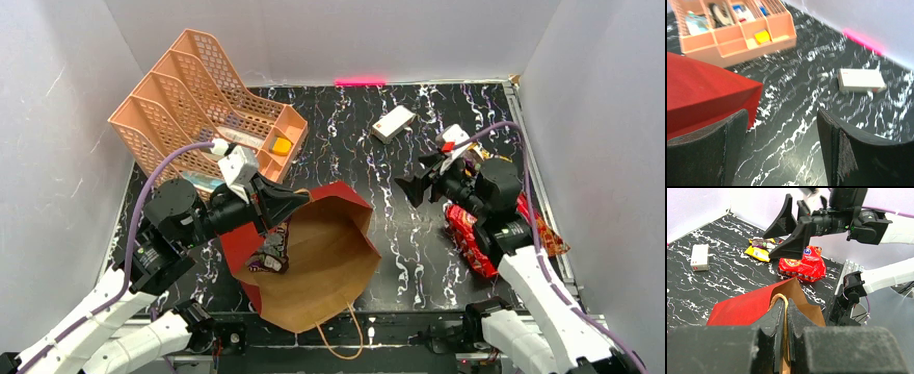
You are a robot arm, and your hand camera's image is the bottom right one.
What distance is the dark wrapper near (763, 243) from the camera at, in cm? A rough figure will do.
68 cm.
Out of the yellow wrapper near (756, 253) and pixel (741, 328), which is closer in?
Pixel (741, 328).
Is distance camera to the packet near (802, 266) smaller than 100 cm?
Yes.
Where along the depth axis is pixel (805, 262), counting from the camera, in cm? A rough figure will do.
63 cm.
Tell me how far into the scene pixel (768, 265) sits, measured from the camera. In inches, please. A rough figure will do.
26 in.
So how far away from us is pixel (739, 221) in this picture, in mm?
838 mm.
